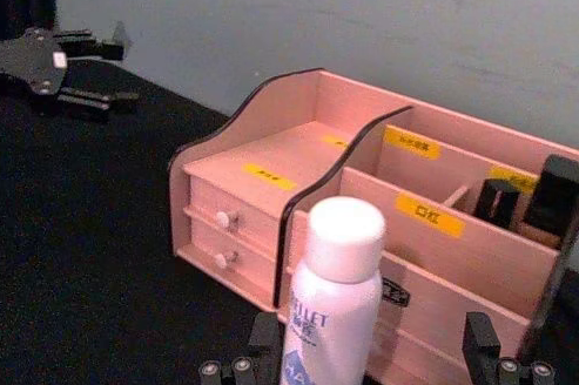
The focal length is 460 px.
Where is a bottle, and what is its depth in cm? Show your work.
Location: (329, 309)
Edges: (289, 313), (373, 324)
Span in the image = √((373 - 289)² + (324 - 313)²) = 85 px
True span ≈ 4.0 cm
Distance from the camera = focal length × true span / span in the image = 460 × 4.0 / 85 = 21.6 cm
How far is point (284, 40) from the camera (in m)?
0.596
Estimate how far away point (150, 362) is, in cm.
29.4
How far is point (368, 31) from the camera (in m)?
0.522
